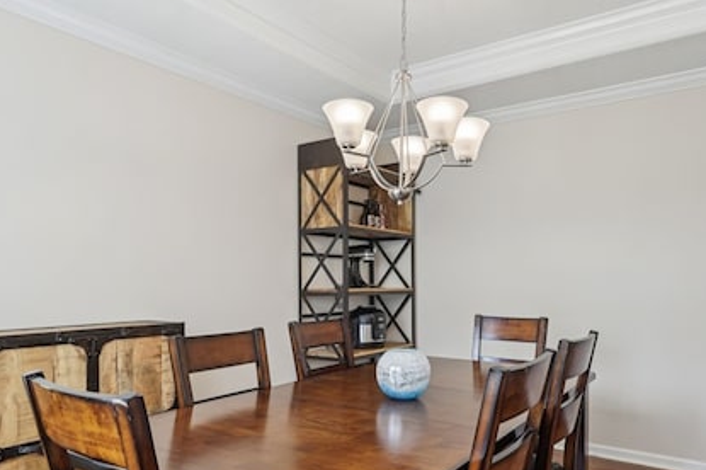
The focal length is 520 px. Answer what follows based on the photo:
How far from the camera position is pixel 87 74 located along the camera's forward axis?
2.73m

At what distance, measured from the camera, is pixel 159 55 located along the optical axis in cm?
298

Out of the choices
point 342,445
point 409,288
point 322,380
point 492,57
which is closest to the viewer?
point 342,445

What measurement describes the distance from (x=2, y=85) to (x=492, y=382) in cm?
242

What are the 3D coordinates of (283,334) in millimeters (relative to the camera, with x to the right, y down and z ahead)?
(-468, 690, 3607)

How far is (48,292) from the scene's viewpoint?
8.18ft

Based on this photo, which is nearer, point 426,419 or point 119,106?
point 426,419

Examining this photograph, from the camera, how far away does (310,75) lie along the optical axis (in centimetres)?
325

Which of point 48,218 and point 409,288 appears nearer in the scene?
point 48,218

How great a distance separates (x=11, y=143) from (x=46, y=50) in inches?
18.5

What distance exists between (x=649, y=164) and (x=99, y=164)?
3.11 metres

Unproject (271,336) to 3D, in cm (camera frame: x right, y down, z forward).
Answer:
(-53, 68, 351)

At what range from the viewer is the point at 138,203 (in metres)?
2.88

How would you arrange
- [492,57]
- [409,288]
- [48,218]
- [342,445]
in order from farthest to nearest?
[409,288]
[492,57]
[48,218]
[342,445]

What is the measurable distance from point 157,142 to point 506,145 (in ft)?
7.51

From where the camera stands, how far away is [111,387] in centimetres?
231

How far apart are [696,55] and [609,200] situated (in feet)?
3.04

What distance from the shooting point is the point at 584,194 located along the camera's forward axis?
11.1ft

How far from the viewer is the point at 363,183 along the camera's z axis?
4128 millimetres

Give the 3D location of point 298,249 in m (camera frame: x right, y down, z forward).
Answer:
(-0.37, 0.11, 3.76)

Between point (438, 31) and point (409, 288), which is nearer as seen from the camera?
point (438, 31)

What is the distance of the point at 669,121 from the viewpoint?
3119mm

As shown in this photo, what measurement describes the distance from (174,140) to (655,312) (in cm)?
302
